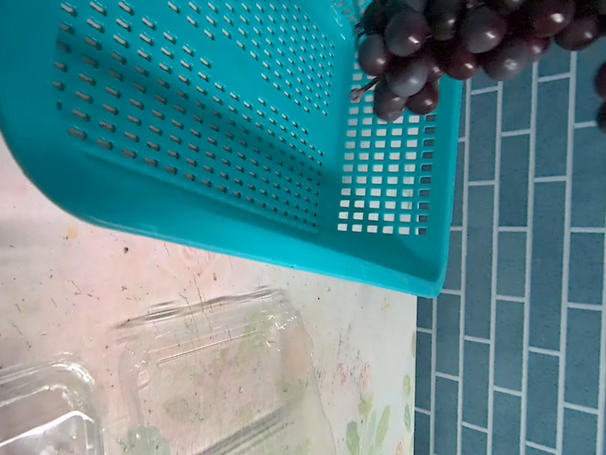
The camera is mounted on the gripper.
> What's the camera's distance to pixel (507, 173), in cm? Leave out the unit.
63.8
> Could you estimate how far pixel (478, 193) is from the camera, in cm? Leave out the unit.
65.9
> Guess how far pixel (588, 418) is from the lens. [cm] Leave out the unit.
58.9
